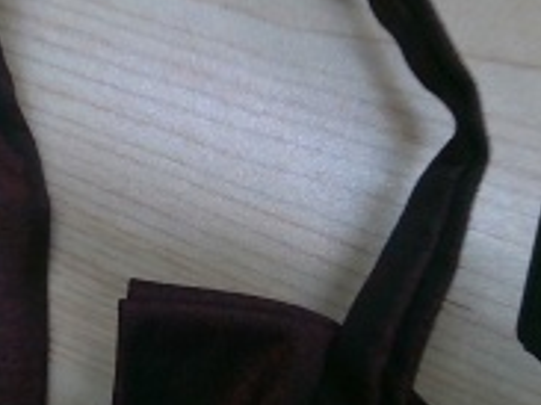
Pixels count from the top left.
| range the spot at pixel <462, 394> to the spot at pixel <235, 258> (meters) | 0.045 |
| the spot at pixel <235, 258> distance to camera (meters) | 0.117 |
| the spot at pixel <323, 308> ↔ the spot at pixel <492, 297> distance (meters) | 0.029 |
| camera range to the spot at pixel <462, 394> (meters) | 0.120 |
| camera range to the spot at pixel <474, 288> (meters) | 0.121 |
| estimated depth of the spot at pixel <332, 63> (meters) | 0.121 |
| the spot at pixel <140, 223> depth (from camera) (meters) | 0.116 |
